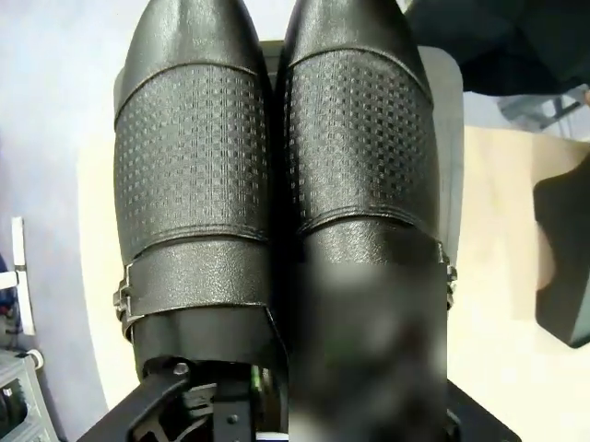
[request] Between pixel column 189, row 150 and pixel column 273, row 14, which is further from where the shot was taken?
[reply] pixel column 273, row 14
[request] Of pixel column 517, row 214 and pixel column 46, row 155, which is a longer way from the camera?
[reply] pixel column 46, row 155
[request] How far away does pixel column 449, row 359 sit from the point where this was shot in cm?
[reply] 30.2
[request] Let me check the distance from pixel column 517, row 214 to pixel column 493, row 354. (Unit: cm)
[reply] 15.7
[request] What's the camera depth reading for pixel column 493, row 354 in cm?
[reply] 30.6
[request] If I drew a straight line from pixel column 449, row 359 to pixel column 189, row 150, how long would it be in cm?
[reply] 32.1
